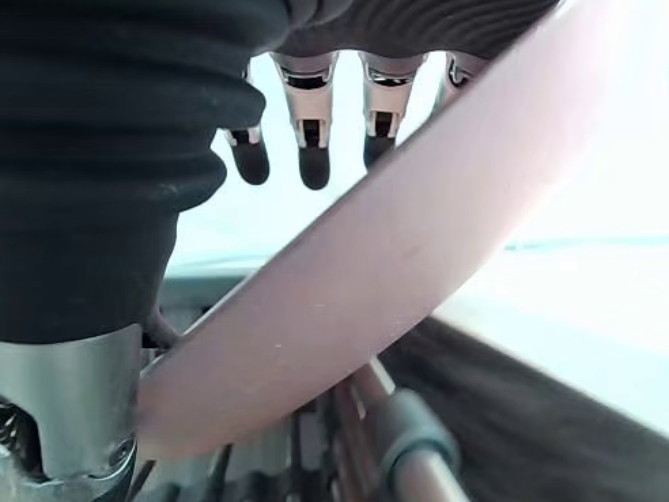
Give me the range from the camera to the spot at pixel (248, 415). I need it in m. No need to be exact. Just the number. 0.10
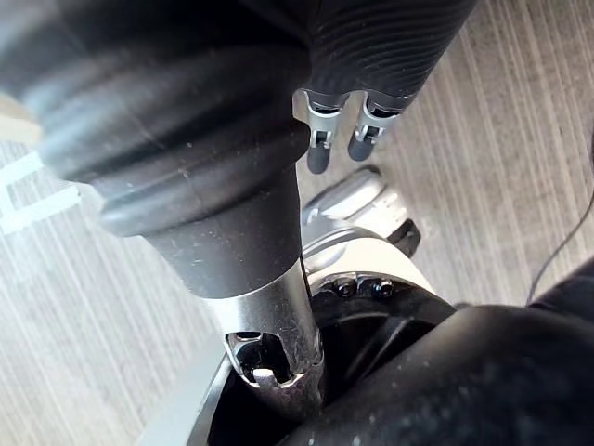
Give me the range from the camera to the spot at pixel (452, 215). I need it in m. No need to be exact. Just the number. 0.56
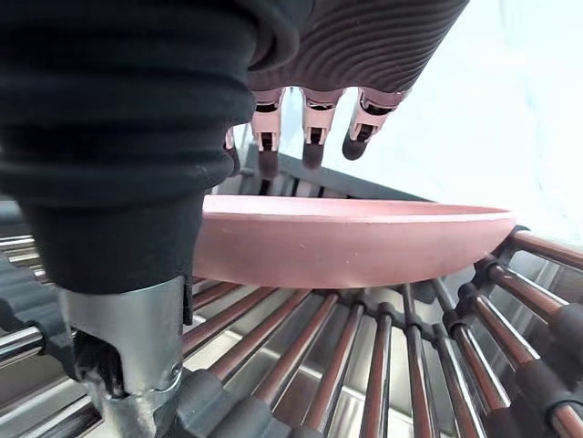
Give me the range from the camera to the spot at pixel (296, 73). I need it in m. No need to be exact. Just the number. 0.09
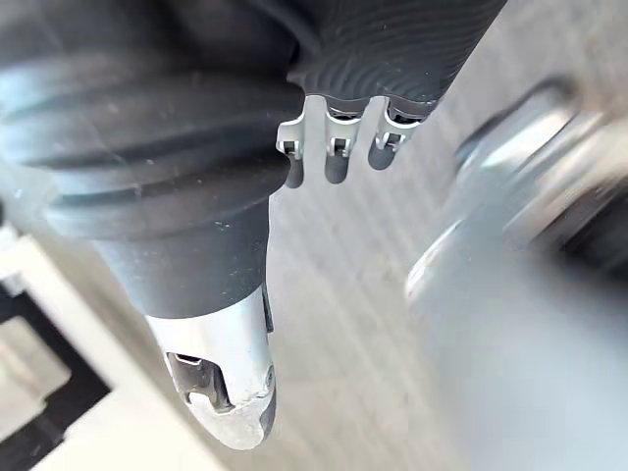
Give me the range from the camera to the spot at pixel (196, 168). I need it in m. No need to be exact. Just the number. 0.05
